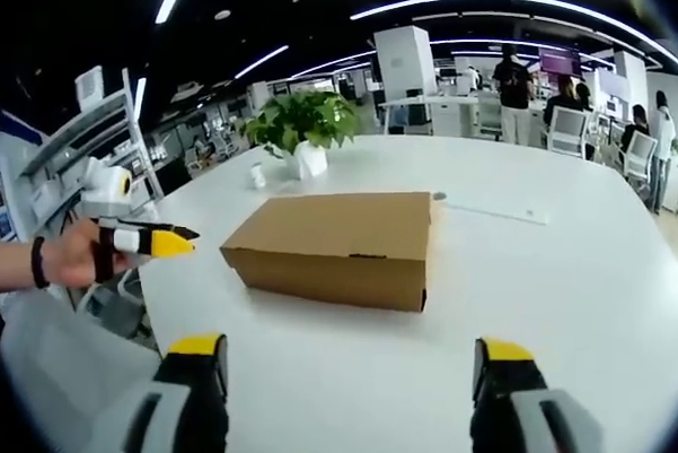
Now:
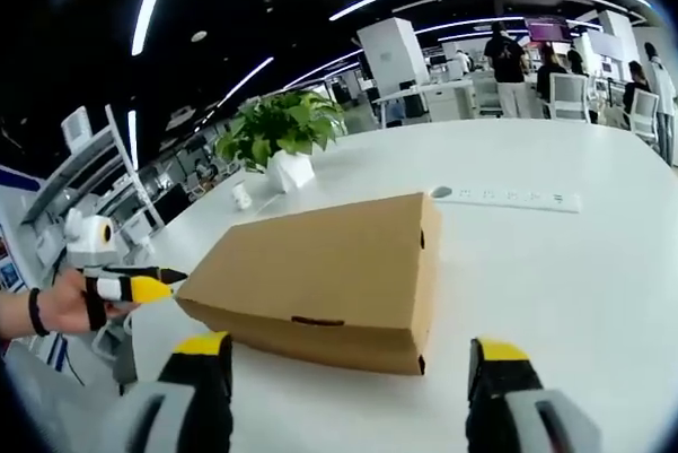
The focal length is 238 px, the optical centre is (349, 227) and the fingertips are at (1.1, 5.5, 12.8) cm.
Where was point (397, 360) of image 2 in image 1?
[403, 293]
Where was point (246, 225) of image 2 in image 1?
[283, 198]
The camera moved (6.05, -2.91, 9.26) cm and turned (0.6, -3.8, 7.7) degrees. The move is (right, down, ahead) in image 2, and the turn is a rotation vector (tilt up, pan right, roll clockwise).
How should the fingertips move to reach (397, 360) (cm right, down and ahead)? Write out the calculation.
In image 1: (403, 293)
Lens distortion: too large to triangulate
Depth by eye ≈ 15.4 cm
Right of the camera ≈ 3.5 cm
Down from the camera ≈ 9.8 cm
Offset = (right, down, depth) - fingertips = (3.5, 9.8, 15.4) - (1.1, 5.5, 12.8) = (2.4, 4.3, 2.6) cm
Between the fingers? no
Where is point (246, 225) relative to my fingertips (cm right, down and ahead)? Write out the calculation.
In image 1: (283, 198)
Lens distortion: too large to triangulate
Depth by eye ≈ 33.1 cm
Right of the camera ≈ -15.4 cm
Down from the camera ≈ -0.4 cm
Offset = (right, down, depth) - fingertips = (-15.4, -0.4, 33.1) - (1.1, 5.5, 12.8) = (-16.5, -5.9, 20.3) cm
Between the fingers? no
